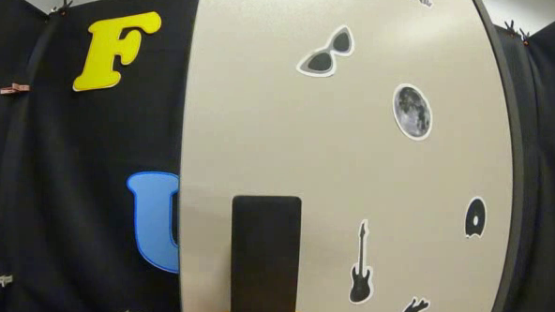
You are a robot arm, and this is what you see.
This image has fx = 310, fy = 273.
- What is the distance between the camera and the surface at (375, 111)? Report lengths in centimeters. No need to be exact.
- 18 cm.
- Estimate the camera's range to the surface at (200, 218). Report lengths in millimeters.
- 136 mm.
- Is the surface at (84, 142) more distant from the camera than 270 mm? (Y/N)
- Y.
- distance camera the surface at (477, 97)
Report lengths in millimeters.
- 218 mm.
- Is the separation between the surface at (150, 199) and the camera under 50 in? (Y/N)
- Y.
